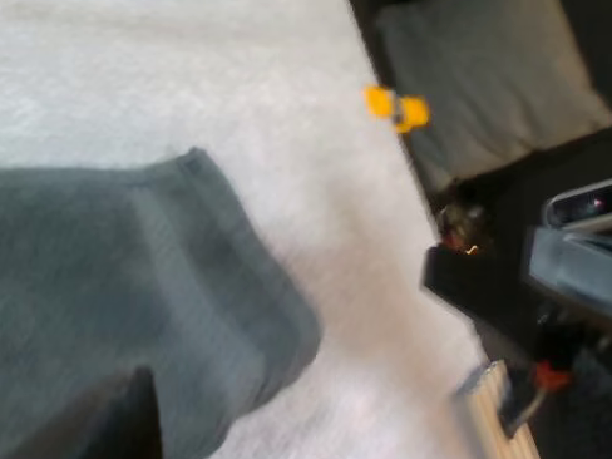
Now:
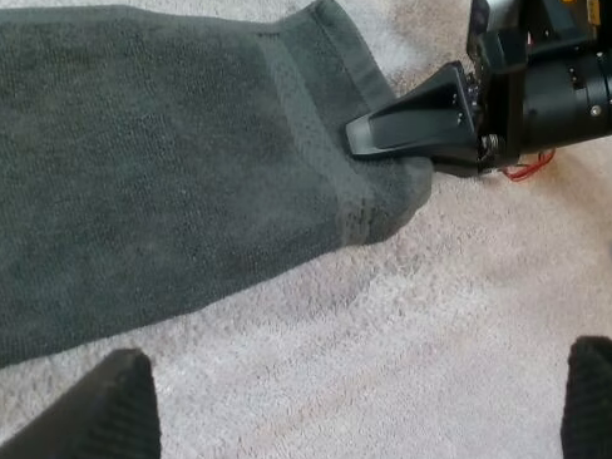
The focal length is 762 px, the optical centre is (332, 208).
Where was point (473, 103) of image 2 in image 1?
moved
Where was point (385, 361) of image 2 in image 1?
out of view
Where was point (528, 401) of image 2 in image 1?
out of view
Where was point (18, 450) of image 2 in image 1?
on the gripper
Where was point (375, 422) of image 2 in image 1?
out of view
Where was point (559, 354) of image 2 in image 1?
out of view
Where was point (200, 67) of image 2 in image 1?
[63, 248]
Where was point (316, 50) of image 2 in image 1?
[188, 210]
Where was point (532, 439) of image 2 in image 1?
out of view
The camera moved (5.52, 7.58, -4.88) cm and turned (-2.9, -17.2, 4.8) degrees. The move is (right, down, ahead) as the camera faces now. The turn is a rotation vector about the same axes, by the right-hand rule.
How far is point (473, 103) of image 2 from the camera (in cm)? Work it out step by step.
In image 1: it moved, so can't triangulate
Depth ≈ 38.8 cm
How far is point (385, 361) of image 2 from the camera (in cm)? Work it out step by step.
In image 1: out of view, so can't triangulate
Depth ≈ 40.1 cm
